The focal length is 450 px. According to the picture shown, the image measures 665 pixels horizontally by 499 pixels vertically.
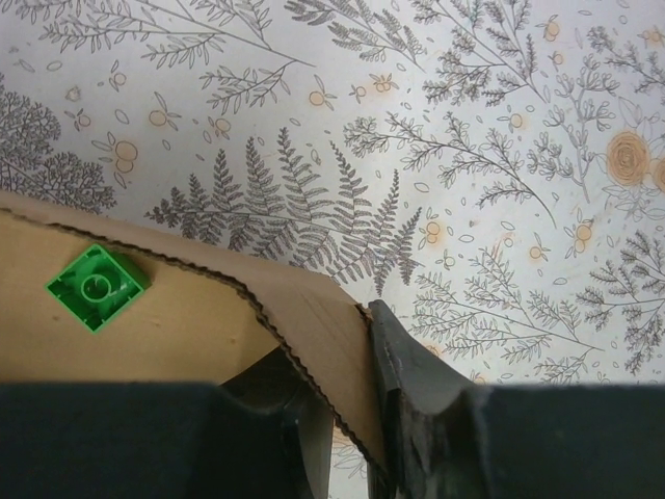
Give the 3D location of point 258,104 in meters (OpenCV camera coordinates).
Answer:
(-0.042, -0.082, 0.257)

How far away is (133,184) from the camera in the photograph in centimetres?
24.5

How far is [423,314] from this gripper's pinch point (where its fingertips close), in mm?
147

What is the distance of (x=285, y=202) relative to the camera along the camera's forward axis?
263mm

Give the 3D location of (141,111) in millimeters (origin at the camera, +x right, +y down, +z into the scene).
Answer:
(-101, -73, 244)

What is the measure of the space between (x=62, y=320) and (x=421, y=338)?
203 mm

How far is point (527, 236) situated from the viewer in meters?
0.299

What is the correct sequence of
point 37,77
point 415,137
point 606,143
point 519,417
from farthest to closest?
point 606,143 > point 415,137 > point 37,77 > point 519,417

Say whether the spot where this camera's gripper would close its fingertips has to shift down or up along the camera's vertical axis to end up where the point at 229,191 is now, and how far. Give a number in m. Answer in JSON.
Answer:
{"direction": "up", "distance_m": 0.052}

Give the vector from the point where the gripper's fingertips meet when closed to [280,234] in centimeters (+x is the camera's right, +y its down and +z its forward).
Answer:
(-3.7, -2.9, 11.4)

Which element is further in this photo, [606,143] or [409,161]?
[606,143]

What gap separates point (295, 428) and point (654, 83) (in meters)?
0.381

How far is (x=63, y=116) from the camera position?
0.236 m

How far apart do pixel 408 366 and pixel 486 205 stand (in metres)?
0.227

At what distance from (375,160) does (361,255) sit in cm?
5.8

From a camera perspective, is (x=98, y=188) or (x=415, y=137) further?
(x=415, y=137)

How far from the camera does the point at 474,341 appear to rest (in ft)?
0.963

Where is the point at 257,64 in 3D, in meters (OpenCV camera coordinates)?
(-0.042, -0.104, 0.257)

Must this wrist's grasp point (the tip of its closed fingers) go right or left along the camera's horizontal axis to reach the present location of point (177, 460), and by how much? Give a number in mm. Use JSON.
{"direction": "left", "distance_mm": 18}

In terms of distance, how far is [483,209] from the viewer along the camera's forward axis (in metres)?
0.291

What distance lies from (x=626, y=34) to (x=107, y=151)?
1.156 feet

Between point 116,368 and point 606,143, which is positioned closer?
point 116,368

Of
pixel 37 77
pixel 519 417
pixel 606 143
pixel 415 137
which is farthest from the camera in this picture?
pixel 606 143

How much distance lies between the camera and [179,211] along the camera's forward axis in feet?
0.821

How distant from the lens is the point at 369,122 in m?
0.272

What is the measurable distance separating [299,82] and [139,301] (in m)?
0.151

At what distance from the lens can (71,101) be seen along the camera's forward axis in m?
0.237
